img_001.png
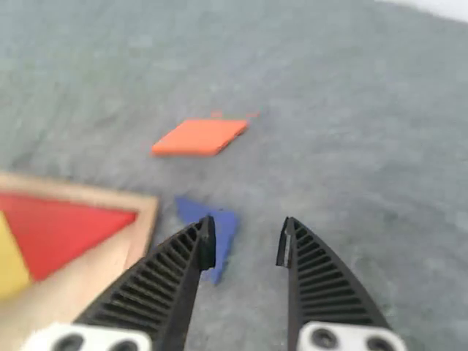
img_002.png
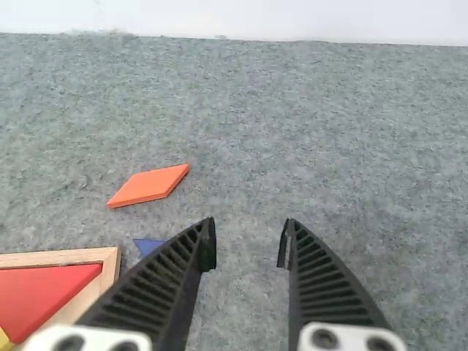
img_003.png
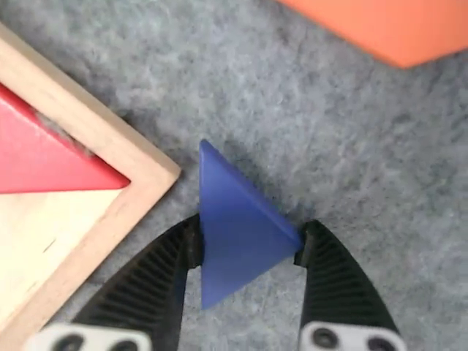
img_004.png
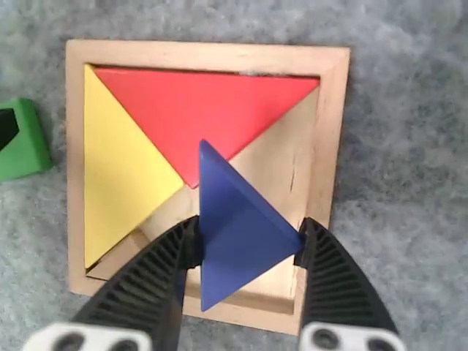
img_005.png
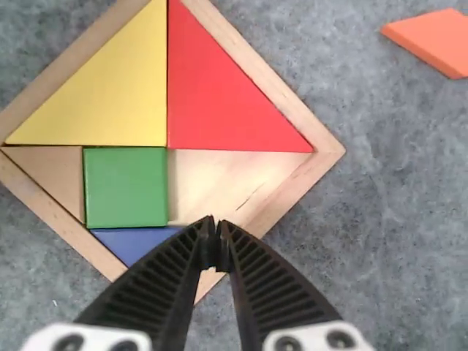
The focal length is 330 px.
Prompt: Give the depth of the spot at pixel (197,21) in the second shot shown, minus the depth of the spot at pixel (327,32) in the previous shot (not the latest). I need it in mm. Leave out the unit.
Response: 283

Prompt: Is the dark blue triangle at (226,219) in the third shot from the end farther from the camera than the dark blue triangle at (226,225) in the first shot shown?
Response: No.

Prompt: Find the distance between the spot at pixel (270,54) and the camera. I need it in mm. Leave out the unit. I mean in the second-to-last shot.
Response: 135

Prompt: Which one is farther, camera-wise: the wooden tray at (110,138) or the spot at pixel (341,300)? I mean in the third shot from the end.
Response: wooden tray at (110,138)

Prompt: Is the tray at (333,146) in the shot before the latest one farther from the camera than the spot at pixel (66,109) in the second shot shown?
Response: No.

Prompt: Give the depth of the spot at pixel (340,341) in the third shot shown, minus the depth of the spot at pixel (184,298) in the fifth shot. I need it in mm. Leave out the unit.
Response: -25

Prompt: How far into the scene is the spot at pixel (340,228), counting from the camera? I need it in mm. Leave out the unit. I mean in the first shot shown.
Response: 237

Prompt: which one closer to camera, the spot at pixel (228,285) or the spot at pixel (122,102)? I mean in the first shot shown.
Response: spot at pixel (228,285)

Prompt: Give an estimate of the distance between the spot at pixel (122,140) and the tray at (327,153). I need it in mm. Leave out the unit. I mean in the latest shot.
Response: 98

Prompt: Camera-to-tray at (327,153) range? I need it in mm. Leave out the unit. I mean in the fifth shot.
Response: 165

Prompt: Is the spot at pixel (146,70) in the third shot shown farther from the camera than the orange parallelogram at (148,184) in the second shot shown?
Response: No.

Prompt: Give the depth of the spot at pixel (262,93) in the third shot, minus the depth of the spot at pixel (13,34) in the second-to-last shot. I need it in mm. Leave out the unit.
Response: -61

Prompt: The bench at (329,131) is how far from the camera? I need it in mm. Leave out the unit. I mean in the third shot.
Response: 114

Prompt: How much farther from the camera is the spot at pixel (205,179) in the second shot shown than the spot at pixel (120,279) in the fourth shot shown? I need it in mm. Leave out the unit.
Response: 202

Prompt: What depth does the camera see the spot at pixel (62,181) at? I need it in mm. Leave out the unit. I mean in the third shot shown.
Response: 113

